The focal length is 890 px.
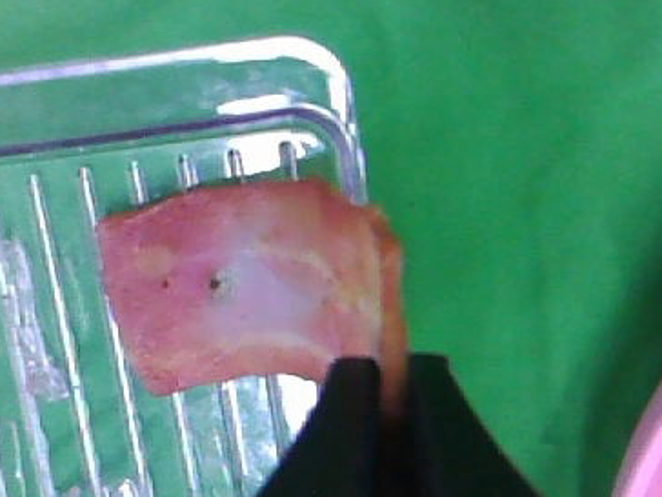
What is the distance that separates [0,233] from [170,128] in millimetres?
44

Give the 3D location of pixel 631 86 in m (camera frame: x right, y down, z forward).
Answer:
(0.064, -0.034, 0.187)

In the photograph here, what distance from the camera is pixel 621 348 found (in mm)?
201

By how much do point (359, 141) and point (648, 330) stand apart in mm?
77

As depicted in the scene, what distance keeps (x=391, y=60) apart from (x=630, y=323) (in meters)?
0.08

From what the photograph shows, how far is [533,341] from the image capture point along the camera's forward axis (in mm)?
201

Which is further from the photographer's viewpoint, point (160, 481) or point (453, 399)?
point (160, 481)

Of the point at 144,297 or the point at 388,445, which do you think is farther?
the point at 144,297

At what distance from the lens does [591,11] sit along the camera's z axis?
184 millimetres

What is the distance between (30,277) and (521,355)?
111mm

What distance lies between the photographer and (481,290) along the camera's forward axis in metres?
0.20

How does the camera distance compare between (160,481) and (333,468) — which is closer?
(333,468)

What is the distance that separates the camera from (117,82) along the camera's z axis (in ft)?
0.63

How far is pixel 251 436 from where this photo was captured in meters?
0.21

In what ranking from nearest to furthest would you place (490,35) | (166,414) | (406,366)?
(406,366) < (490,35) < (166,414)

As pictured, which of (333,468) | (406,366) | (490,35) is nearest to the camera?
(333,468)

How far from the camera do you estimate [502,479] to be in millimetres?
87

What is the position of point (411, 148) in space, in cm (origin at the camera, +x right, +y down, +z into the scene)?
(1.8, -2.2, 19.3)

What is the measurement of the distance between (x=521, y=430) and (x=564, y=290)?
0.03 meters

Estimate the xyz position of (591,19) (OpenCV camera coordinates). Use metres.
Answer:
(0.055, -0.048, 0.184)

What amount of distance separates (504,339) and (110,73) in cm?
10.4

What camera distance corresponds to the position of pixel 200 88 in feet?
0.63

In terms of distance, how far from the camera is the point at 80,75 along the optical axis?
7.60 inches
